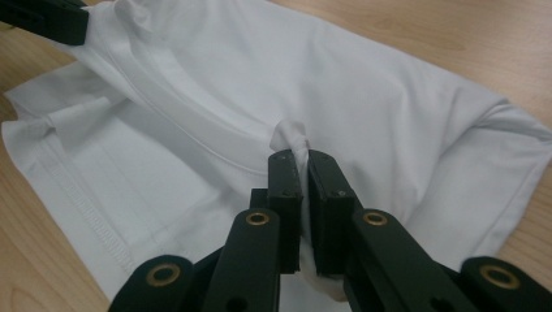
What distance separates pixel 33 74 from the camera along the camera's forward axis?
0.798 ft

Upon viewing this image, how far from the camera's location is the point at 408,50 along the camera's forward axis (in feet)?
0.652

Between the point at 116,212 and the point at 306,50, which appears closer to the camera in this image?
the point at 116,212

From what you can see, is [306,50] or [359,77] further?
[306,50]

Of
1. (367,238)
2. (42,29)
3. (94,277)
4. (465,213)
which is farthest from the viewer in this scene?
(42,29)

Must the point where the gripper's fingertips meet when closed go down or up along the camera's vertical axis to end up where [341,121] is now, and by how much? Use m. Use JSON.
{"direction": "up", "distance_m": 0.027}

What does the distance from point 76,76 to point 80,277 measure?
0.506 feet

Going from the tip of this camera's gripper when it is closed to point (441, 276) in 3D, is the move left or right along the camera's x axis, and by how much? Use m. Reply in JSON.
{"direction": "right", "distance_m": 0.022}

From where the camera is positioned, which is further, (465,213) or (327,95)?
(327,95)

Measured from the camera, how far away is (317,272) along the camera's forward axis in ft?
0.263

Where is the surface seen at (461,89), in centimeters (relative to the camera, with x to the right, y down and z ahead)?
(11.3, -4.0, 17.0)

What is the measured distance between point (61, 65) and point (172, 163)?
16.4 cm

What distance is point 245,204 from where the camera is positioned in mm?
145

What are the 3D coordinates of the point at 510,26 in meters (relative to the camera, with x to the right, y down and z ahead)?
(0.166, -0.091, 0.198)

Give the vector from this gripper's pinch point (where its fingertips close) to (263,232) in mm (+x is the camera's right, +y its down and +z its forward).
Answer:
(-12, 11, -46)

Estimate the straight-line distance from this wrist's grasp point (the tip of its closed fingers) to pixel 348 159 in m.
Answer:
0.051

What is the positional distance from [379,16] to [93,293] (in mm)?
262

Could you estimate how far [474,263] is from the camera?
0.058 m

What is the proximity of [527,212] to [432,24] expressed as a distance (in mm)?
147

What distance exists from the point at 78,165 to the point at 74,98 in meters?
0.060

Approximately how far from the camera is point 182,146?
177mm

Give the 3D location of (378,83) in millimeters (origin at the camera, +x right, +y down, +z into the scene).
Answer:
(66, -46, 181)

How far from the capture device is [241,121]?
16.9 centimetres

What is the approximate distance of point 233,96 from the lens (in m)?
0.192

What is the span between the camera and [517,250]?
125 millimetres

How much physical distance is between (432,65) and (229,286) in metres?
0.192

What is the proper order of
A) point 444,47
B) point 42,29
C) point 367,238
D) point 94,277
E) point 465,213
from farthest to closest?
point 444,47 > point 42,29 > point 94,277 > point 465,213 > point 367,238
